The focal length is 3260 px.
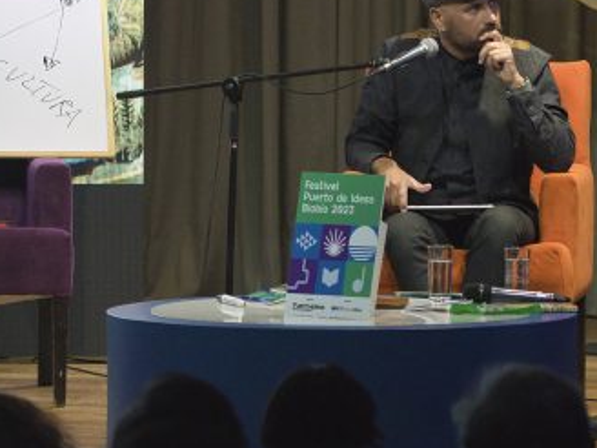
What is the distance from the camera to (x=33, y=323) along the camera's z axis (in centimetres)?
1119

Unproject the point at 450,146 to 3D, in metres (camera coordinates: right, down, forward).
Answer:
(0.42, -0.21, 9.02)

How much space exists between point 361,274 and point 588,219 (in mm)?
2269

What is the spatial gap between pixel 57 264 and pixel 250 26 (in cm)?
375

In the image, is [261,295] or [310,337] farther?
[261,295]

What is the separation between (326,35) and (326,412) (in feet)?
31.2

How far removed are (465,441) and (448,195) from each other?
557 centimetres

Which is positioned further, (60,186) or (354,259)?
(60,186)

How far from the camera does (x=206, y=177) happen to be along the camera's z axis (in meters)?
13.2

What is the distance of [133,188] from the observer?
1142cm

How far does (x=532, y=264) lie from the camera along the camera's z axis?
835 cm

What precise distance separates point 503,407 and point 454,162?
5.69m

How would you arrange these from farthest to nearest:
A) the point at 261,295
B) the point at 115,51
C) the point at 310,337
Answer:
1. the point at 115,51
2. the point at 261,295
3. the point at 310,337

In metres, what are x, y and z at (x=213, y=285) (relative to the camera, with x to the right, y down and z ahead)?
(-0.34, 0.25, 13.22)

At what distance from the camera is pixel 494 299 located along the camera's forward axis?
7378 mm

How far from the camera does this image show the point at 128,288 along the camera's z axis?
11.3 m

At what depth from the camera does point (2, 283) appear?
9590 mm

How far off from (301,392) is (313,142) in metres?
9.58

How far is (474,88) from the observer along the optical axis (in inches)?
356

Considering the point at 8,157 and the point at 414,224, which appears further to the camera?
the point at 8,157

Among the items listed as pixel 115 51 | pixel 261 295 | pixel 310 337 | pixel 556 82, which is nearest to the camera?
pixel 310 337

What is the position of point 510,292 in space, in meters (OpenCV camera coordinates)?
(0.48, 0.15, 7.34)

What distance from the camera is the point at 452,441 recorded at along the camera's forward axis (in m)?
6.46
